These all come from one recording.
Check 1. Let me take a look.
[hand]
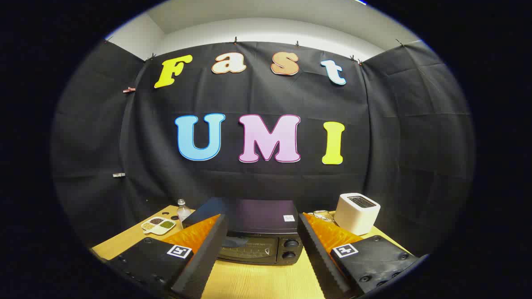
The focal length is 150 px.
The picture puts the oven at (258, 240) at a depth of 287 millimeters.
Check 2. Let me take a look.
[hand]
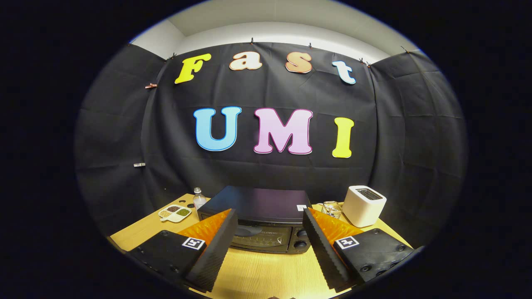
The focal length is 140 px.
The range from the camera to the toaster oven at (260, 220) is 290 millimeters.
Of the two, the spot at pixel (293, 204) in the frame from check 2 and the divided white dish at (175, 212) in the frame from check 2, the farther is the divided white dish at (175, 212) in the frame from check 2.
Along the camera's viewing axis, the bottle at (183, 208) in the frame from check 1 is 434 millimeters out.
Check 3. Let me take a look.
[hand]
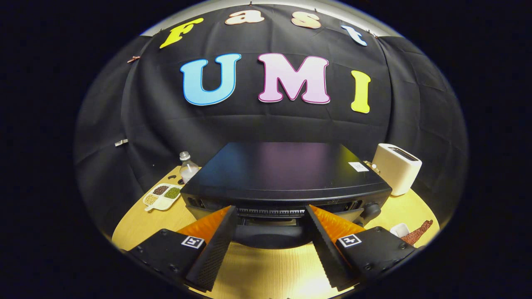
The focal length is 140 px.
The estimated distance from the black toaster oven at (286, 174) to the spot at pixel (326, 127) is 571 millimeters.
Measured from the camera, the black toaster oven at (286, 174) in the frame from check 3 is 196 millimeters away.
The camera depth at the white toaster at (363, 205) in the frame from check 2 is 404 millimeters.
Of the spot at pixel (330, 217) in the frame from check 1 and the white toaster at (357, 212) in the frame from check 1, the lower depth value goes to the white toaster at (357, 212) in the frame from check 1.
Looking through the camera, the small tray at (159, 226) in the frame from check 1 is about 435 millimeters away.
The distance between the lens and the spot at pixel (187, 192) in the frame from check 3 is 152 millimeters.
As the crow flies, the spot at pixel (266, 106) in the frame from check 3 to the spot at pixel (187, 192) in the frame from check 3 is 566 millimeters.
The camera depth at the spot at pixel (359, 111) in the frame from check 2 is 821 millimeters.
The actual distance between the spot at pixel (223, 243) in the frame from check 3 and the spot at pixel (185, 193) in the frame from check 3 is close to 102 millimeters.
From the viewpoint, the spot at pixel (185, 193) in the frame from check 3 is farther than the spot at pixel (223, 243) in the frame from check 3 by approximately 64 millimeters.
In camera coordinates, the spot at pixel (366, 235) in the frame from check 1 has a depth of 394 millimeters.
